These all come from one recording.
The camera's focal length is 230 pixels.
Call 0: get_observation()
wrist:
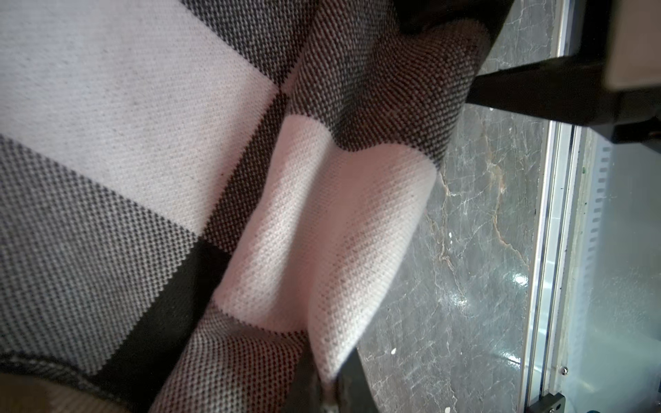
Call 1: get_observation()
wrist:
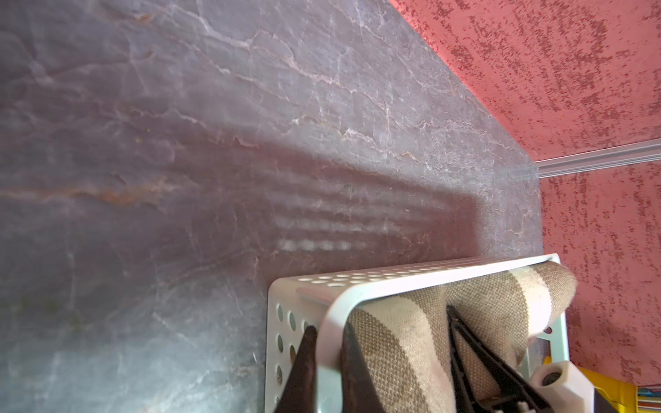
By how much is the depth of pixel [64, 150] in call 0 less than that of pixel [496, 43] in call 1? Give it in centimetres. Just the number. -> 23.5
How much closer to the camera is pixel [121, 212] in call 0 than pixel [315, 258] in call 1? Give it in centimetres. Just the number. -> 8.3
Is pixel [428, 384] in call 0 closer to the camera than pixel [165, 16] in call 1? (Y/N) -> N
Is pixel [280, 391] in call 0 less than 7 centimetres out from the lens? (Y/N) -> N
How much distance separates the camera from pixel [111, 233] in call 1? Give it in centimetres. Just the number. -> 10.8
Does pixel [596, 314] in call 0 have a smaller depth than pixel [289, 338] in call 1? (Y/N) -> N
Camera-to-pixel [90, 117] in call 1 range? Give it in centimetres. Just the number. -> 10.7
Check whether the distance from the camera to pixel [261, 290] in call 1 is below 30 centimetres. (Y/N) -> Y
